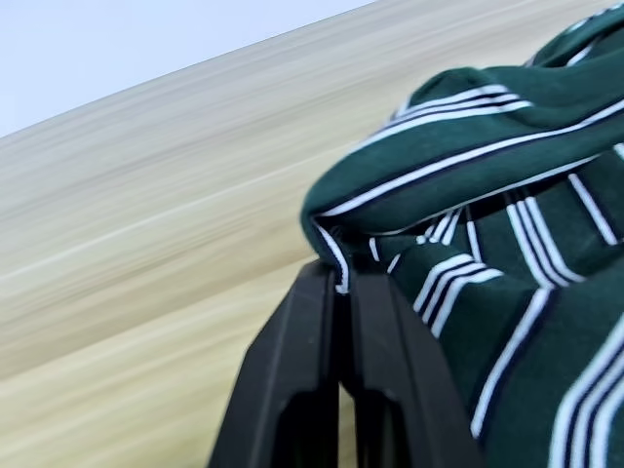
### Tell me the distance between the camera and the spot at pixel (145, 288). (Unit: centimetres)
15.7 centimeters.

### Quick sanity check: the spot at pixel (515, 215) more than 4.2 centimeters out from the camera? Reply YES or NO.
YES.

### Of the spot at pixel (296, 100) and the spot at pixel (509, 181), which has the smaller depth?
The spot at pixel (509, 181).

